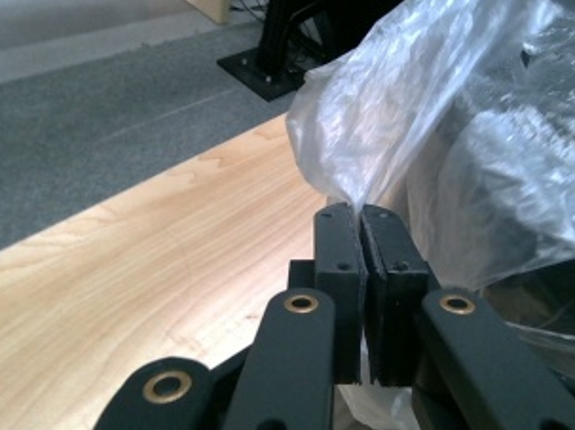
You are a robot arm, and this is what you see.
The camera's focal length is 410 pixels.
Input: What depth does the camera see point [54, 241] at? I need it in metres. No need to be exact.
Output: 0.36 metres.
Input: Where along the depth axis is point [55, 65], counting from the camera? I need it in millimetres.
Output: 1507 millimetres.
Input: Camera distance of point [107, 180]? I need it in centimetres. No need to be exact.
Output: 123 centimetres.
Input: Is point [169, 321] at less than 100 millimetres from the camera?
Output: No.
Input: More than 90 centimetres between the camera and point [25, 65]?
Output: Yes.
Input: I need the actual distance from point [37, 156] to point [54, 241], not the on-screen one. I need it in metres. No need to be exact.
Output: 1.04 metres.
